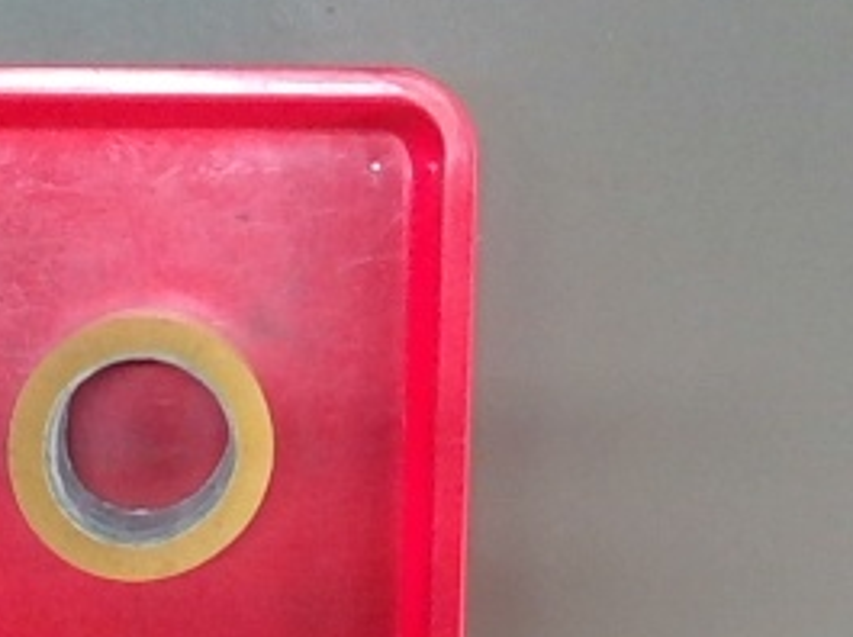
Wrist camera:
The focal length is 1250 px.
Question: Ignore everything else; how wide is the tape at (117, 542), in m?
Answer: 0.109 metres

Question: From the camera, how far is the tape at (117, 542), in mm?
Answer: 527 millimetres

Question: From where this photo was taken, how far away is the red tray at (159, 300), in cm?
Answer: 55.7 centimetres

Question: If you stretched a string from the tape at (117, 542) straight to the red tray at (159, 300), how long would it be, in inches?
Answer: 4.3 inches

